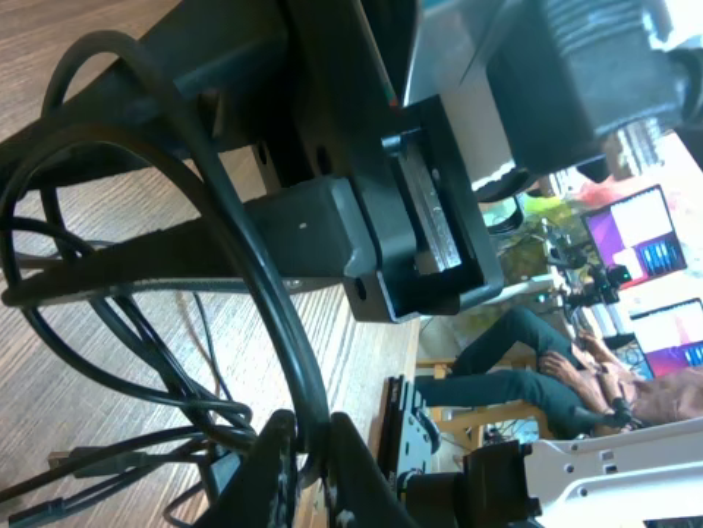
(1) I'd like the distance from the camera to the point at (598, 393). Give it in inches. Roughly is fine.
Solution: Roughly 62 in from the viewpoint.
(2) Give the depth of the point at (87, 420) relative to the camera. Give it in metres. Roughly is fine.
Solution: Roughly 0.26 m from the viewpoint.
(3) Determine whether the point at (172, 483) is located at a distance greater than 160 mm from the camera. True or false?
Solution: true
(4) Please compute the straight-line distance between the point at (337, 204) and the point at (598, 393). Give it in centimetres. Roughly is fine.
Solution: Best guess: 172 cm.
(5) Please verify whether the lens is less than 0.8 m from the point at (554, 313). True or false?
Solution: false
